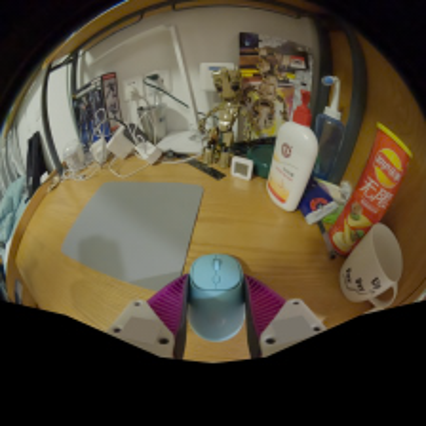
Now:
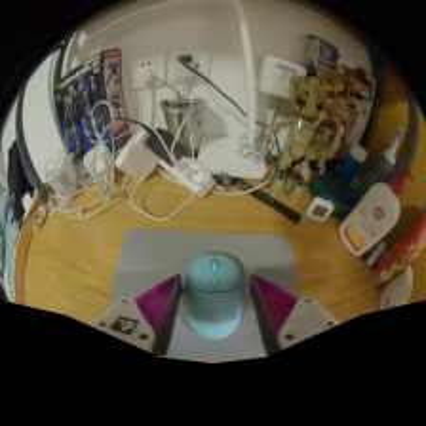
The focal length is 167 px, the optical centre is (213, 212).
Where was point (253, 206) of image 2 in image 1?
[185, 169]
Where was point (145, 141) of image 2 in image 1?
[123, 132]
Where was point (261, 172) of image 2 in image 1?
[199, 147]
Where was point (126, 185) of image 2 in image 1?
[113, 162]
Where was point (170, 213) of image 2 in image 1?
[130, 174]
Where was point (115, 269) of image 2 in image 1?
[88, 202]
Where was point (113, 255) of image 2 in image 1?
[90, 196]
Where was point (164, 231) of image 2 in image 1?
[122, 182]
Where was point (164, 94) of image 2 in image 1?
[144, 102]
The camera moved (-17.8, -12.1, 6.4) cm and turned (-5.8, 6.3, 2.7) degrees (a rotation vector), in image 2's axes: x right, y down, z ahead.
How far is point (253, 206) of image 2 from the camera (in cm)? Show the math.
In image 1: (185, 169)
Lens distortion: small
Without the rotation = (185, 169) rotated by (5.8, -6.3, -2.7) degrees = (162, 151)
Shift in x = 162 − 253 = -91 px
Pixels from centre = 162 − 213 = -51 px
Depth = (focal length × move right − pixels from centre × move ahead) / shift = (167 × (-17.8) − (-51) × 6.4) / (-91) = (-2972.6 − (-326.4)) / (-91) = -2646.2 / (-91) = 29.1 cm
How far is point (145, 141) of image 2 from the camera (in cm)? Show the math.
In image 1: (123, 132)
Lens distortion: too large to triangulate
Estimated depth ≈ 24.6 cm
